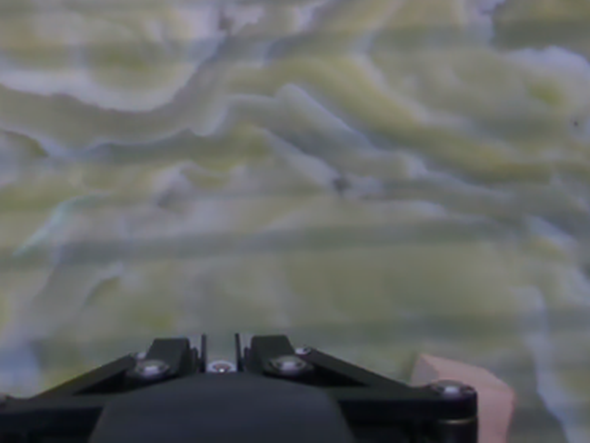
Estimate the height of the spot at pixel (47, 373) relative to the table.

about 0.0cm

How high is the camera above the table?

about 28.7cm

